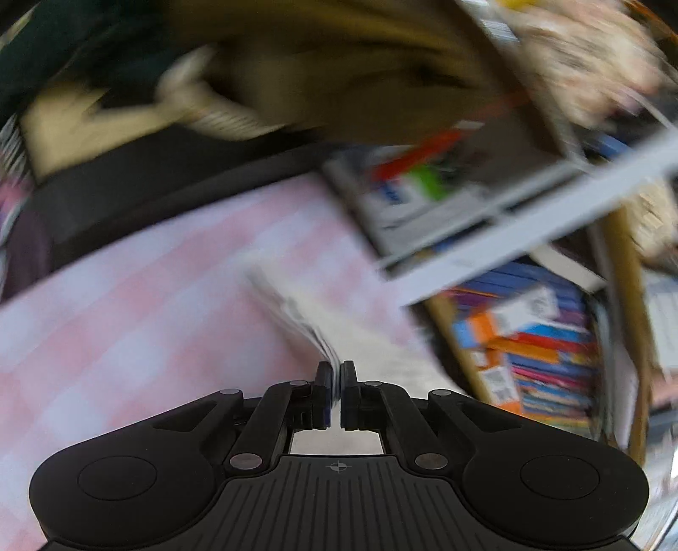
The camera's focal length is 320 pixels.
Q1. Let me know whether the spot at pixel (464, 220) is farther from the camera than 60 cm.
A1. No

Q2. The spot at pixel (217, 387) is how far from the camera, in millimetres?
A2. 170 mm

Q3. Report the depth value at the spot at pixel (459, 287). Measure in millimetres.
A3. 452 mm

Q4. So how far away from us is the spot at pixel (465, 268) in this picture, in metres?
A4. 0.357 m

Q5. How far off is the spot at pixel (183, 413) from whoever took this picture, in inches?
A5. 3.0 in

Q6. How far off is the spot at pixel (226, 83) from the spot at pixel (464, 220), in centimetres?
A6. 33.1 cm

